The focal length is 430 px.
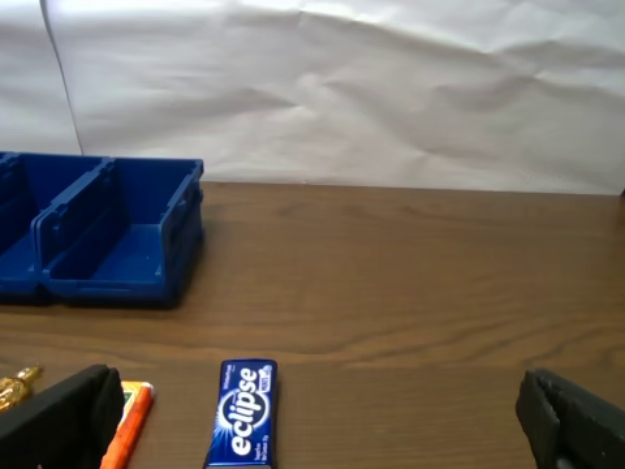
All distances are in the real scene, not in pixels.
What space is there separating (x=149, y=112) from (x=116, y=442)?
21.08 inches

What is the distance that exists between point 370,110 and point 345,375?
375mm

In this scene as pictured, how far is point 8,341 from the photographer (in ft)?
1.090

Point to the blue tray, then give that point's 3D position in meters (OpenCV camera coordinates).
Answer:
(55, 241), at (-0.211, 0.006, 0.356)

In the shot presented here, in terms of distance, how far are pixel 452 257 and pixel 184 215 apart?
290 millimetres

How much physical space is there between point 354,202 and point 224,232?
0.620 feet

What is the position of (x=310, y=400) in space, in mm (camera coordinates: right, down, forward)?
(-1, 117, 298)

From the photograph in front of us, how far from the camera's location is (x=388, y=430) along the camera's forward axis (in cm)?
27.8

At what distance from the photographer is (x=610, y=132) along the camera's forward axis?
0.603 meters

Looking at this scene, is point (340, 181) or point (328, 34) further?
point (340, 181)

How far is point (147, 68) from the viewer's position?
527 millimetres

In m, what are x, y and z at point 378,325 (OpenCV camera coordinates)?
(0.058, 0.079, 0.370)

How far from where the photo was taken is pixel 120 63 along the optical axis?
0.523 m

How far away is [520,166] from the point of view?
630 millimetres

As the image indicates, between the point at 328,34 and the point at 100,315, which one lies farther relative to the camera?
the point at 328,34

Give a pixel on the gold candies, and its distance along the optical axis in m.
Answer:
(1, 390), 0.280 m

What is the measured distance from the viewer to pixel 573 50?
542mm

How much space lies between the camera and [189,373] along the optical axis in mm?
315

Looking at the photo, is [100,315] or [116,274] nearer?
[100,315]

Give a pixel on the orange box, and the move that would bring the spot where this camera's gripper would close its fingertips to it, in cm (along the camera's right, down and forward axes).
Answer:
(129,416), offset (-4.2, 0.7, -0.8)
